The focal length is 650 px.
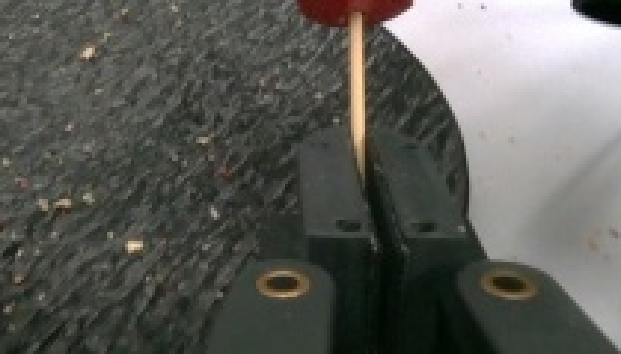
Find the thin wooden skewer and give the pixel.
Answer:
[358, 90]

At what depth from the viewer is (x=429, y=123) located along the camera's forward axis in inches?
9.31

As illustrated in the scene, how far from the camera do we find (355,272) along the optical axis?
3.14 inches

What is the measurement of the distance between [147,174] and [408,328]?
0.461 ft

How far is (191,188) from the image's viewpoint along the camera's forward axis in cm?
20.4

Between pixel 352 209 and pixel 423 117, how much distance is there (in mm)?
159

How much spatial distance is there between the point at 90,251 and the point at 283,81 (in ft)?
0.34

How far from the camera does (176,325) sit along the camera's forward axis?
0.17 metres

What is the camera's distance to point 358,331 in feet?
0.27

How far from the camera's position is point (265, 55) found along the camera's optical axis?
0.26m

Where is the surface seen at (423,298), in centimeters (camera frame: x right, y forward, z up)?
(1.3, 7.9, -1.5)

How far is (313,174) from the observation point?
94 millimetres

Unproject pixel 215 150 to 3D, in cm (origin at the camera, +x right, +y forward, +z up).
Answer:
(-3.2, 21.8, 0.9)

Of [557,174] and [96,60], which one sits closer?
[96,60]

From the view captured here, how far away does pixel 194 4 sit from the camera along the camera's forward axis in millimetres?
265

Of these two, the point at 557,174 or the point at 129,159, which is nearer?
the point at 129,159

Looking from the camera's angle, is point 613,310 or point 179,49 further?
point 179,49

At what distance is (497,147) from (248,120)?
107 mm
